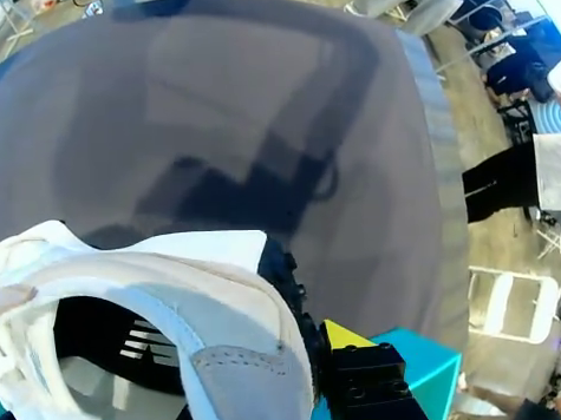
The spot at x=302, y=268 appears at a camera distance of 0.331 m.
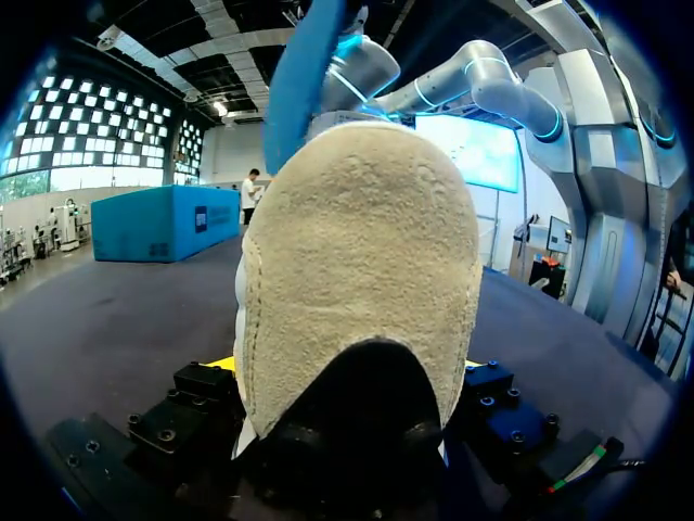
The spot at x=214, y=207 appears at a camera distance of 0.473 m.
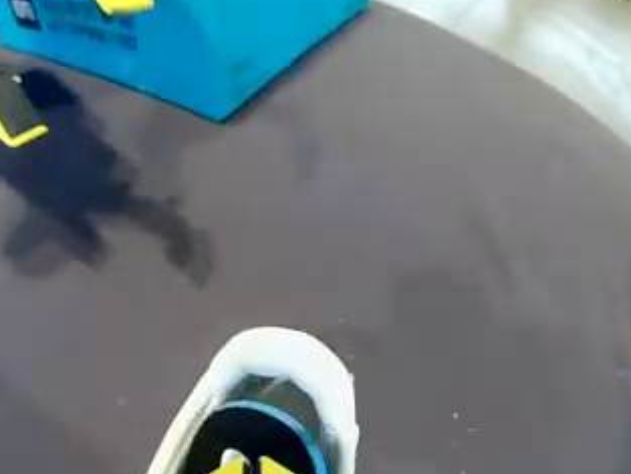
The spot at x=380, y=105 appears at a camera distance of 0.373 m.
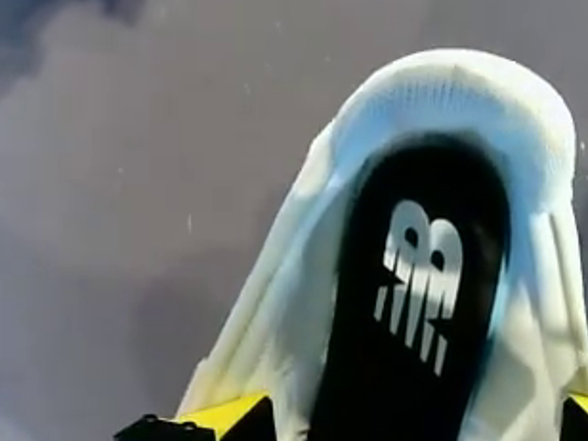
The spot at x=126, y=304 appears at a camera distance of 0.189 m.
